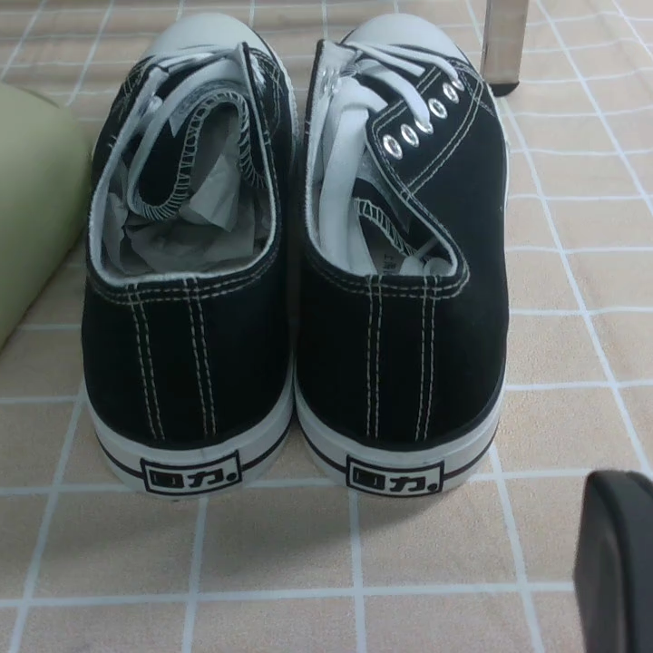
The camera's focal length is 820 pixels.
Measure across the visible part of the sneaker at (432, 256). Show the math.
Physical size ≈ 5.8 cm
Edge pixels: (304, 251), (503, 259)
Size in the image = √((503 - 304)² + (259 - 251)²) = 199 px
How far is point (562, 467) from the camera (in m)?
0.277
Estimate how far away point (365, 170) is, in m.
0.238
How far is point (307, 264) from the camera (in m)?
0.228
